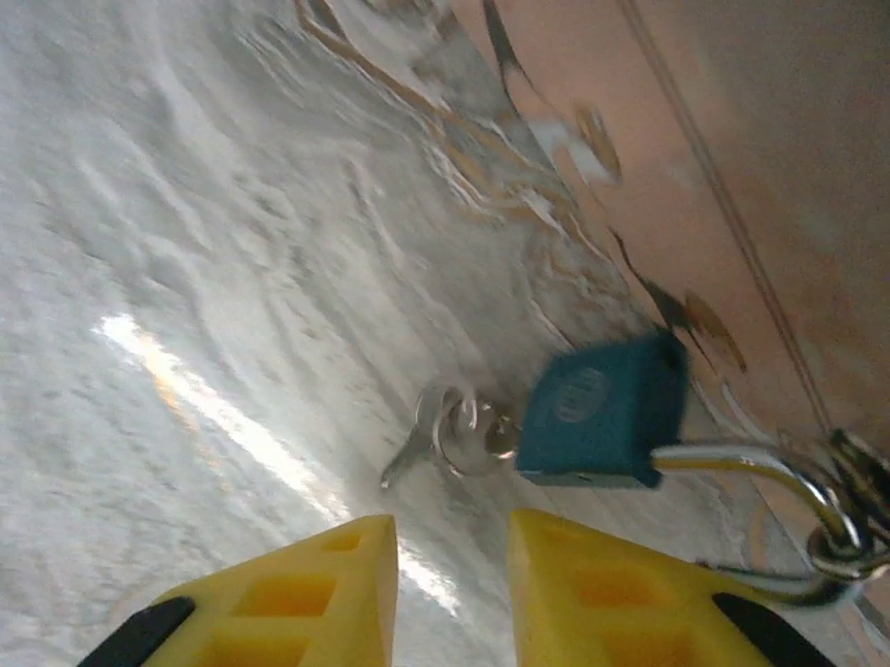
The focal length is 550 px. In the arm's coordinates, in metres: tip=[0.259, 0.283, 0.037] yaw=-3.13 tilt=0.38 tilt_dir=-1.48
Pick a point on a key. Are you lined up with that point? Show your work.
Key: at (406, 462)
Going straight down, the gripper lands at: (456, 494)
Error right in the image ~ -0.011 m
Error up in the image ~ 0.007 m
Image right, in the arm's axes = (cos(yaw), sin(yaw)) = (cos(-3.13), sin(-3.13)) = (-1.000, -0.012)
Image up, in the arm's axes = (-sin(yaw), cos(yaw)) = (0.012, -1.000)
Move = error right * image right + error up * image up = -0.011 * (-1.000, -0.012) + 0.007 * (0.012, -1.000) = (0.011, -0.007) m
Target = tip + move = (0.259, 0.283) + (0.011, -0.007) = (0.270, 0.276) m
Distance to move = sqrt(0.011**2 + (-0.007)**2) = 0.013 m
Lined up (within 0.02 m)? 0.013 < 0.02, so yes
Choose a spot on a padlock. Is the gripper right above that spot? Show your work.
Padlock: at (605, 410)
Going straight down, the gripper lands at: (456, 494)
Error right in the image ~ 0.026 m
Error up in the image ~ 0.022 m
Image right, in the arm's axes = (cos(yaw), sin(yaw)) = (cos(-3.13), sin(-3.13)) = (-1.000, -0.012)
Image up, in the arm's axes = (-sin(yaw), cos(yaw)) = (0.012, -1.000)
Move = error right * image right + error up * image up = 0.026 * (-1.000, -0.012) + 0.022 * (0.012, -1.000) = (-0.026, -0.022) m
Target = tip + move = (0.259, 0.283) + (-0.026, -0.022) = (0.233, 0.261) m
Distance to move = sqrt((-0.026)**2 + (-0.022)**2) = 0.034 m
Lined up (within 0.02 m)? 0.034 >= 0.02, so no
